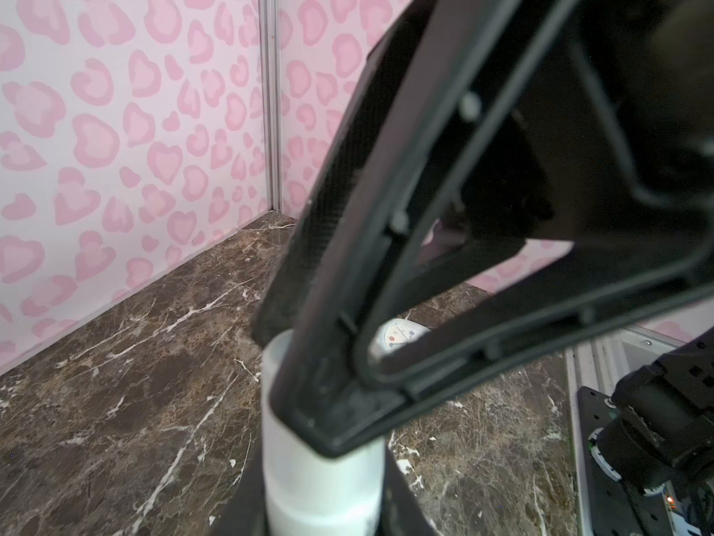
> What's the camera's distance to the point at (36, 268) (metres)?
0.391 m
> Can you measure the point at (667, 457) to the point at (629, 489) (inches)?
3.1 in
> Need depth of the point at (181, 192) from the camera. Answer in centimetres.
58.0 cm
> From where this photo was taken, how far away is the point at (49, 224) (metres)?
0.391 m
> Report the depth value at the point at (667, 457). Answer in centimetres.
33.5 cm
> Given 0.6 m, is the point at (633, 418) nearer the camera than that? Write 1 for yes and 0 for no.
1
